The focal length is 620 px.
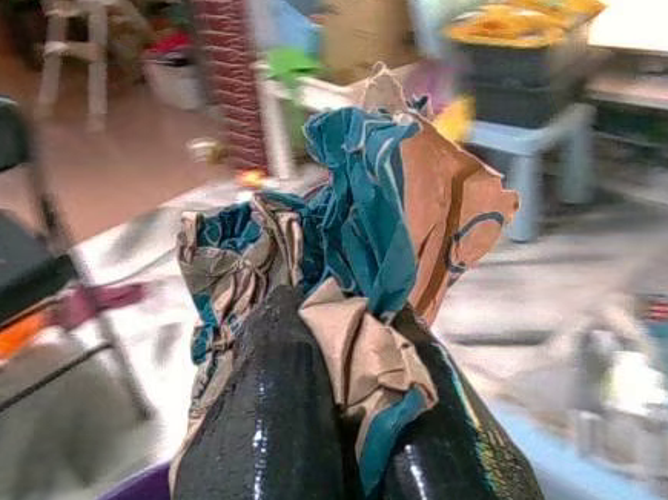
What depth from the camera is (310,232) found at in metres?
0.09

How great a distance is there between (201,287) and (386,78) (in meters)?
0.06

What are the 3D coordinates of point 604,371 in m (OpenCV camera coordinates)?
(0.492, 0.226, 1.191)

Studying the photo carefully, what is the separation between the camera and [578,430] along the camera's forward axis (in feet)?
3.60

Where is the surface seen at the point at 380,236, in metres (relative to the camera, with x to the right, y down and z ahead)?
(0.005, -0.002, 0.079)

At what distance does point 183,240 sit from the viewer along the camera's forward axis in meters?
0.15

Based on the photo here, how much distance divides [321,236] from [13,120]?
100.6 centimetres

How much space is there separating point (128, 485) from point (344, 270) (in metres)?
0.39

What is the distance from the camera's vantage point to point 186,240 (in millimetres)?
143

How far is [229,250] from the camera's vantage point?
0.427 ft

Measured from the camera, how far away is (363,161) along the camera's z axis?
8.5 centimetres

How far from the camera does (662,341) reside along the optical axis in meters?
1.05

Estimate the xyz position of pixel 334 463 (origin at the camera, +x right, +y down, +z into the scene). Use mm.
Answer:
(0, 19, 56)

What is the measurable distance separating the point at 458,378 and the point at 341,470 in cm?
2.2

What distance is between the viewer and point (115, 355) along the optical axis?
45.58 inches

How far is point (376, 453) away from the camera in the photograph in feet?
0.20
